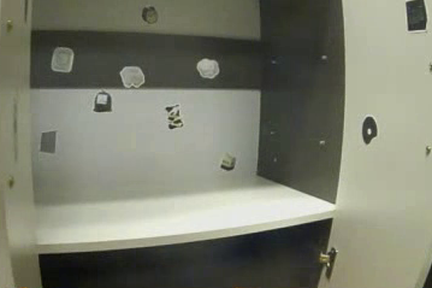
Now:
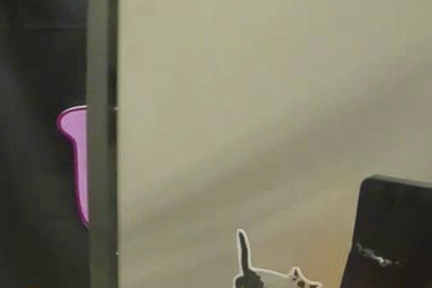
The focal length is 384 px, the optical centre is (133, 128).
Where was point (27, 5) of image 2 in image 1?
out of view
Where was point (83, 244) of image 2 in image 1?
out of view
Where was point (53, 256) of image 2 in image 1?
out of view
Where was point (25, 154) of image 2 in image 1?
out of view
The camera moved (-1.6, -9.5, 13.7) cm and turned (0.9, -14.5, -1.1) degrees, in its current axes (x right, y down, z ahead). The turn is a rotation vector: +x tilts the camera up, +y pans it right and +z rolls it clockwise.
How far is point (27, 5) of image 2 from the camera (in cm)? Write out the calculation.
Match in image 1: out of view, so can't triangulate
Depth ≈ 59.1 cm
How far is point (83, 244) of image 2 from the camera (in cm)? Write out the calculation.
Match in image 1: out of view, so can't triangulate
Depth ≈ 65.8 cm
